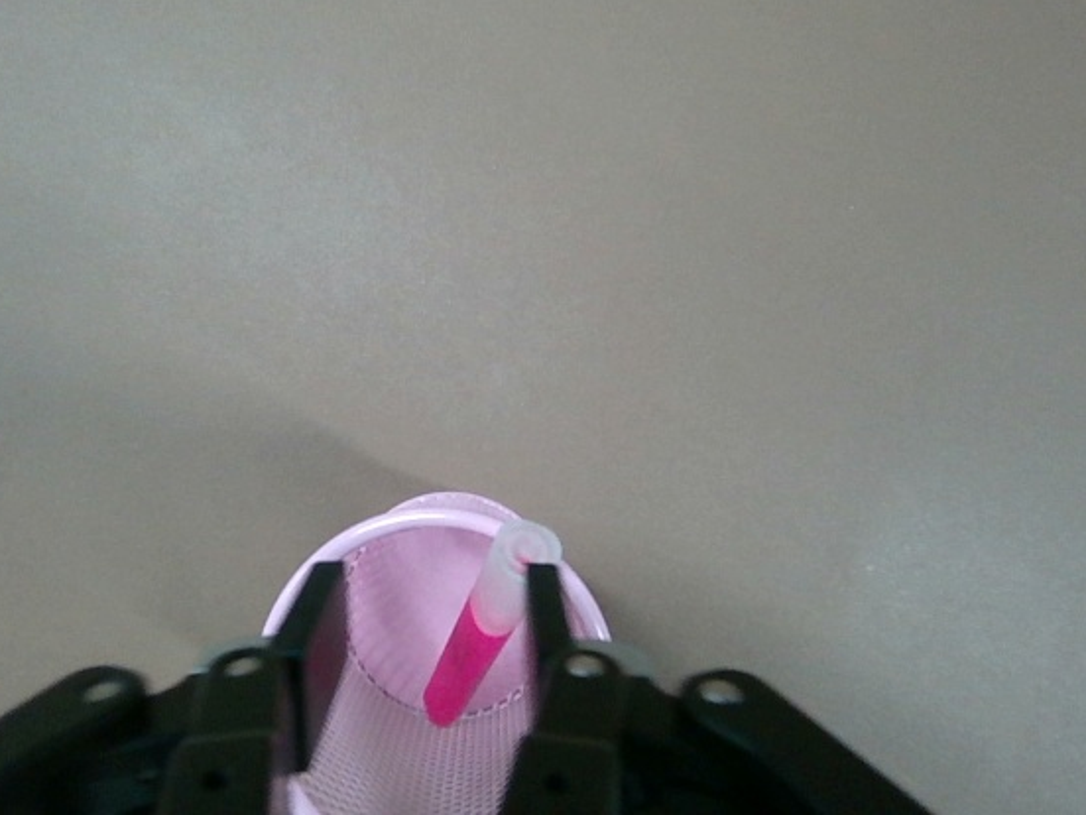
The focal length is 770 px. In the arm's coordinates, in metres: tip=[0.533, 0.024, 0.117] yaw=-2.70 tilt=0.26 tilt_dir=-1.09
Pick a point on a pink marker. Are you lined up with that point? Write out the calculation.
Pink marker: at (481, 648)
Spot straight below the gripper: (457, 578)
Gap right in the picture ≈ 0.010 m
Gap up in the picture ≈ -0.007 m
Picture right, in the arm's axes = (cos(yaw), sin(yaw)) = (cos(-2.70), sin(-2.70)) = (-0.904, -0.427)
Picture up, in the arm's axes = (-sin(yaw), cos(yaw)) = (0.427, -0.904)
Move = gap right × picture right + gap up × picture up = 0.010 × (-0.904, -0.427) + (-0.007) × (0.427, -0.904) = (-0.012, 0.002) m
Goal = tip + move = (0.533, 0.024) + (-0.012, 0.002) = (0.521, 0.026) m
Distance to move = √((-0.012)² + 0.002²) = 0.012 m
Lined up (within 0.02 m)? 0.012 < 0.02, so yes
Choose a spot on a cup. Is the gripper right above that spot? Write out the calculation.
Cup: at (388, 668)
Spot straight below the gripper: (457, 578)
Gap right in the picture ≈ -0.024 m
Gap up in the picture ≈ -0.031 m
Picture right, in the arm's axes = (cos(yaw), sin(yaw)) = (cos(-2.70), sin(-2.70)) = (-0.904, -0.427)
Picture up, in the arm's axes = (-sin(yaw), cos(yaw)) = (0.427, -0.904)
Move = gap right × picture right + gap up × picture up = -0.024 × (-0.904, -0.427) + (-0.031) × (0.427, -0.904) = (0.008, 0.038) m
Goal = tip + move = (0.533, 0.024) + (0.008, 0.038) = (0.541, 0.062) m
Distance to move = √(0.008² + 0.038²) = 0.039 m
Lined up (within 0.02 m)? 0.039 ≥ 0.02, so no
